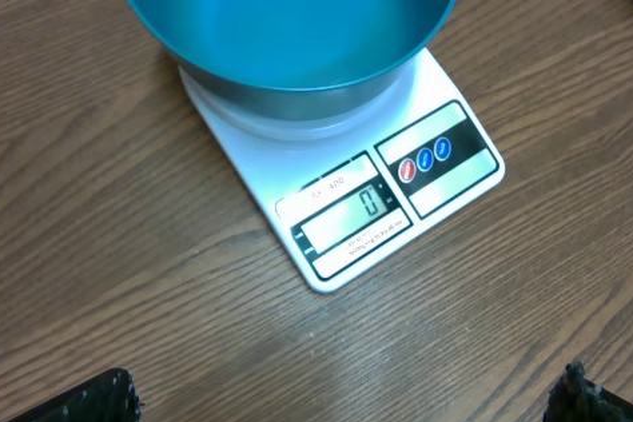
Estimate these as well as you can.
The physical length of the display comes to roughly 2 inches.
